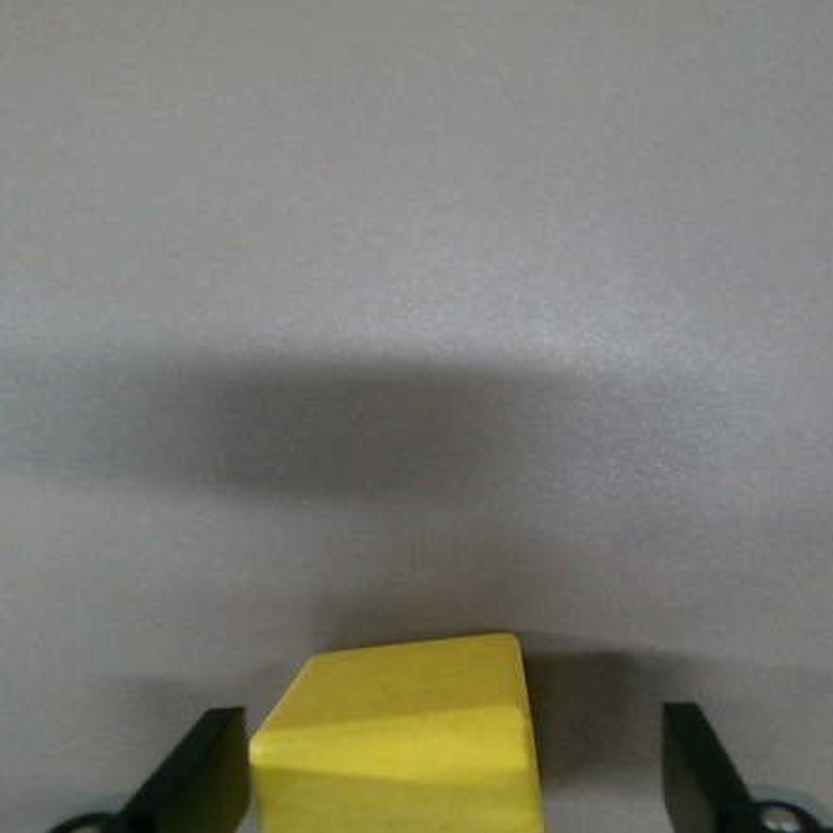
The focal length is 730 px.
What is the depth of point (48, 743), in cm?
17.1
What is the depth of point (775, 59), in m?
0.17
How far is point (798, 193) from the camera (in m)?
0.17
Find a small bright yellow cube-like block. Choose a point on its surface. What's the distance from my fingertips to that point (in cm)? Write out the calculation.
Where the fingertips would meet: pixel (455, 720), depth ≈ 16.4 cm
Small bright yellow cube-like block: pixel (395, 758), depth ≈ 13.1 cm
Ahead = object depth − fingertip depth = 13.1 − 16.4 = -3.3 cm
Right of the fingertips ≈ -0.9 cm
Down from the fingertips ≈ -0.5 cm
Distance = √(ahead² + right² + down²) = √((-3.3)² + (-0.9)² + (-0.5)²) = 3.5 cm
